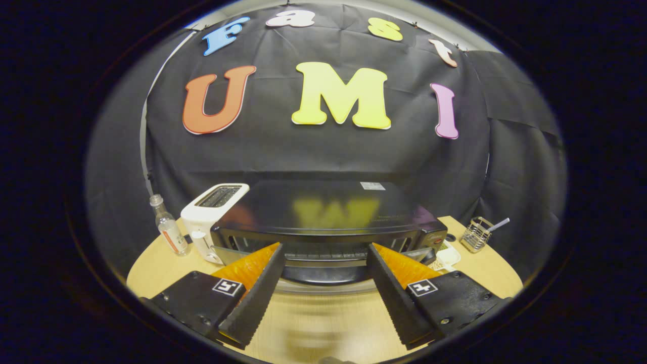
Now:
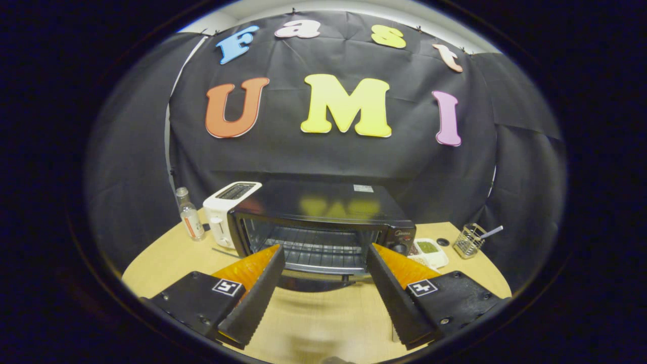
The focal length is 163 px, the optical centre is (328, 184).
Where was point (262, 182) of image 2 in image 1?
[249, 183]
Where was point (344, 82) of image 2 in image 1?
[339, 71]
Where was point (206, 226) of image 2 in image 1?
[189, 238]
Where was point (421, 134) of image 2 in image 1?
[420, 127]
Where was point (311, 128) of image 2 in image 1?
[303, 119]
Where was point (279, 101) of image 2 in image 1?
[266, 90]
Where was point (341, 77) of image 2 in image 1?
[336, 65]
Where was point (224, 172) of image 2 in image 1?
[205, 173]
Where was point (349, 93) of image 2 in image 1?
[345, 82]
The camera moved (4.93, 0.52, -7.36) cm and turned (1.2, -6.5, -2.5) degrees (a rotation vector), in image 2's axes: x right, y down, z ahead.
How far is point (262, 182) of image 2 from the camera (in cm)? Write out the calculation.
Match in image 1: (249, 183)
Lens distortion: too large to triangulate
Depth by eye ≈ 60.6 cm
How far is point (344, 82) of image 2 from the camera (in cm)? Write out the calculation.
Match in image 1: (339, 71)
Lens distortion: too large to triangulate
Depth by eye ≈ 53.6 cm
